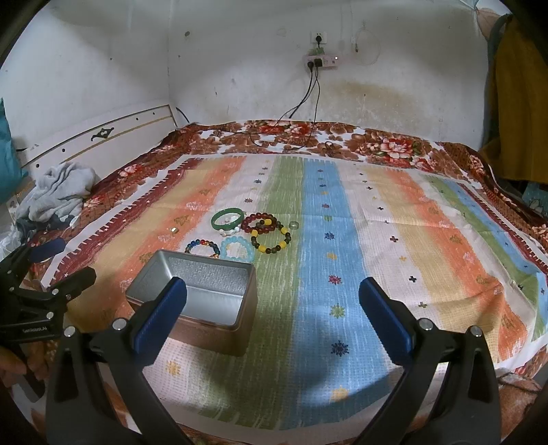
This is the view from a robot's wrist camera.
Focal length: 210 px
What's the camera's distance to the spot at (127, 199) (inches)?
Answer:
21 in.
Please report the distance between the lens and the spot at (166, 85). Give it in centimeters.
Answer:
106 cm.
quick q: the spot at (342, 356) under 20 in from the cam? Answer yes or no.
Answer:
Yes.
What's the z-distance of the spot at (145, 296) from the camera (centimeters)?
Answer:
22 cm.
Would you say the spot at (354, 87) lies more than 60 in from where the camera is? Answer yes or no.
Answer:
No.
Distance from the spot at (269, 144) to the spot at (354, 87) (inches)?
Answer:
24 in.
